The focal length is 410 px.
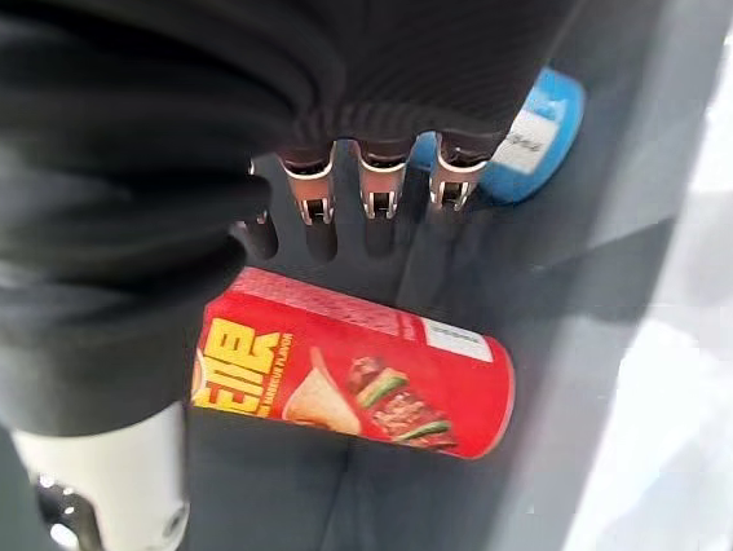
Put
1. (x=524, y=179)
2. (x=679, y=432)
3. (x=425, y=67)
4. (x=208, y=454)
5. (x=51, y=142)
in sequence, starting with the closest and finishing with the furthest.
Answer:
(x=51, y=142) < (x=425, y=67) < (x=679, y=432) < (x=524, y=179) < (x=208, y=454)

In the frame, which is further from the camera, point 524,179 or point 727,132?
point 524,179

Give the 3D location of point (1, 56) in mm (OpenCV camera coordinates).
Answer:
(-31, -18, 34)

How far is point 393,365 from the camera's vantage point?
0.496ft

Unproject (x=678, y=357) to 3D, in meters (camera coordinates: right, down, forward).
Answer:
(0.079, 0.021, 0.106)

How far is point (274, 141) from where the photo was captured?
0.060 m

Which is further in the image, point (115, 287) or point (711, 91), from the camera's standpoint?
point (711, 91)

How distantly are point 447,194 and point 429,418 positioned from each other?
3.28 inches

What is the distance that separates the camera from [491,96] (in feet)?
0.224

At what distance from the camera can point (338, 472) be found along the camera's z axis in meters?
0.345

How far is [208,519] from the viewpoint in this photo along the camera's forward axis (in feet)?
1.082

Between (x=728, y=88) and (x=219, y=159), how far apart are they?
5.10 inches

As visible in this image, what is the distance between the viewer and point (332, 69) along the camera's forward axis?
0.056 metres

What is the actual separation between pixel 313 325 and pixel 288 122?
99mm

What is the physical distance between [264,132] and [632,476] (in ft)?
0.402

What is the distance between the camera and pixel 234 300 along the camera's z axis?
14.1cm

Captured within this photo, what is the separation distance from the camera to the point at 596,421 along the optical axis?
0.398 feet

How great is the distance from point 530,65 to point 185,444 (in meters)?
0.077

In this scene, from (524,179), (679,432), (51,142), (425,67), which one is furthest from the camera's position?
(524,179)

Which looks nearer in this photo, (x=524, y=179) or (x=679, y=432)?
(x=679, y=432)

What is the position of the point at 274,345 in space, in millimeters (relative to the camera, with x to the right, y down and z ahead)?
(-33, 25, 142)

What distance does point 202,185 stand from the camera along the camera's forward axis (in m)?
0.050

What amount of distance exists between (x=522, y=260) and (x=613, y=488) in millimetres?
94
